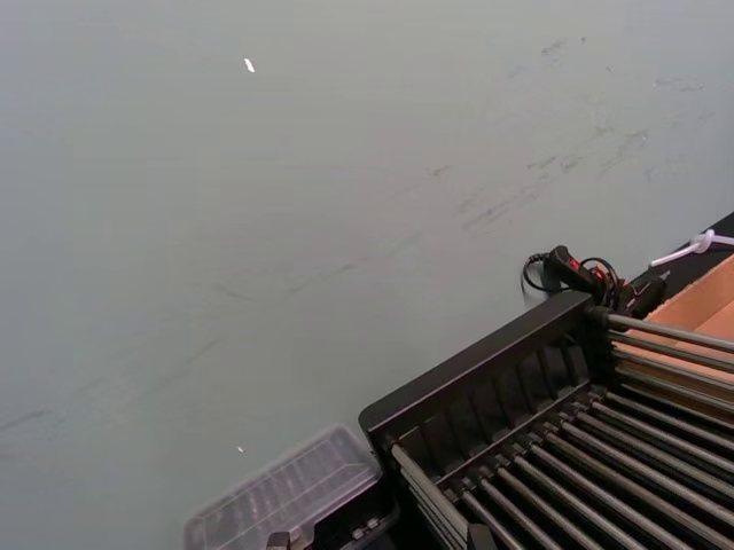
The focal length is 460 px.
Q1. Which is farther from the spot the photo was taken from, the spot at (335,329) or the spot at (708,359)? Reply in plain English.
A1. Measured from the camera, the farther of the spot at (335,329) and the spot at (708,359) is the spot at (335,329).

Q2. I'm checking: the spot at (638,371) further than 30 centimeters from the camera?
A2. yes

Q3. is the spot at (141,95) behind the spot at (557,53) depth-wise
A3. no

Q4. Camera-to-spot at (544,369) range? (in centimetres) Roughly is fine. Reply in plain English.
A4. The spot at (544,369) appears at a camera distance of 40 centimeters.

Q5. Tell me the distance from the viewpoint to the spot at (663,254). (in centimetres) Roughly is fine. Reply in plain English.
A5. From where the picture was taken, the spot at (663,254) is about 58 centimeters away.

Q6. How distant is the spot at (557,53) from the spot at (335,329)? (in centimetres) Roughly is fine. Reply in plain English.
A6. The spot at (335,329) and the spot at (557,53) are 36 centimeters apart.

